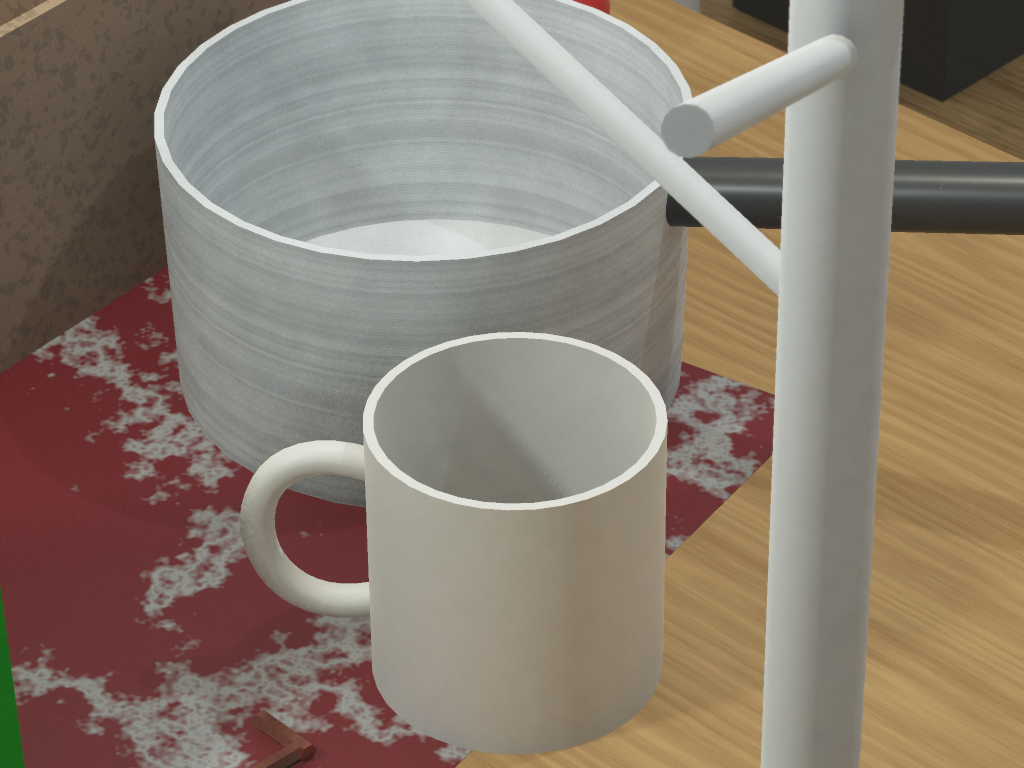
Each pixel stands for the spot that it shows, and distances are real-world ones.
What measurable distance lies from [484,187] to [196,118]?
0.118 m

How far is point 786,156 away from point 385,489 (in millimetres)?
353

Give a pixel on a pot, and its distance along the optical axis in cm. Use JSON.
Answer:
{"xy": [436, 177], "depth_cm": 131.0}

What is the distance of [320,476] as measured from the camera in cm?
119.0

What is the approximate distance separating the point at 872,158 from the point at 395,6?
0.565 m

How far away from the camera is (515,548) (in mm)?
1052

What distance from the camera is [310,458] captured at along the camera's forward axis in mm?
1086

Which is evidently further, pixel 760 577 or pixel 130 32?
pixel 130 32

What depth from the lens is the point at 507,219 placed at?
1314 millimetres

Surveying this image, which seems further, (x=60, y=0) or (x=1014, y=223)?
(x=60, y=0)

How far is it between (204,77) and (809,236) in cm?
53.3

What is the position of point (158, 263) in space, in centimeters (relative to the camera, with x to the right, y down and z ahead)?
(-12.0, -4.1, 129.9)

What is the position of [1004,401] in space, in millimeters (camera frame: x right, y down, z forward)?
(159, 6, 1235)

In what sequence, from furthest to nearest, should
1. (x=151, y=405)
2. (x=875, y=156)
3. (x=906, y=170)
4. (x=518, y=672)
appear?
1. (x=151, y=405)
2. (x=906, y=170)
3. (x=518, y=672)
4. (x=875, y=156)

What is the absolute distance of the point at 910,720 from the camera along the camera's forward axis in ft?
3.630

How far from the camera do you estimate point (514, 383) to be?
1122mm

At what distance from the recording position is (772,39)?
3.238 metres

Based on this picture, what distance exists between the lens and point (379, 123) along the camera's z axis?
4.251 ft
